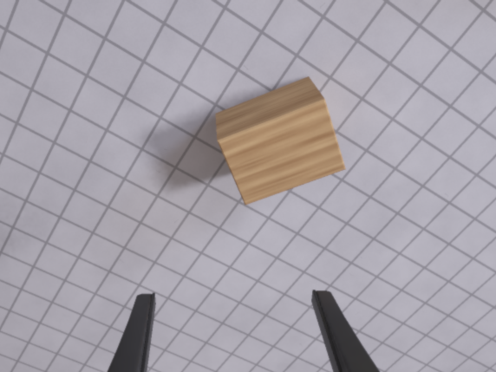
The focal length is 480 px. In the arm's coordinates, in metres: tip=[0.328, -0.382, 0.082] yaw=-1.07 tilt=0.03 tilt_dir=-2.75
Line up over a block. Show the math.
Block: at (278, 140)
Going straight down, the gripper lands at: (221, 143)
Offset right in the image ≈ 0.031 m
Offset up in the image ≈ 0.022 m
Image right, in the arm's axes = (cos(yaw), sin(yaw)) = (cos(-1.07), sin(-1.07)) = (0.480, -0.877)
Image up, in the arm's axes = (-sin(yaw), cos(yaw)) = (0.877, 0.480)
Move = offset right × image right + offset up × image up = 0.031 × (0.480, -0.877) + 0.022 × (0.877, 0.480) = (0.034, -0.017) m
Target = tip + move = (0.328, -0.382) + (0.034, -0.017) = (0.362, -0.399) m
Distance to move = √(0.034² + (-0.017)²) = 0.038 m
Lined up before moving (within 0.02 m)? 0.038 ≥ 0.02, so no
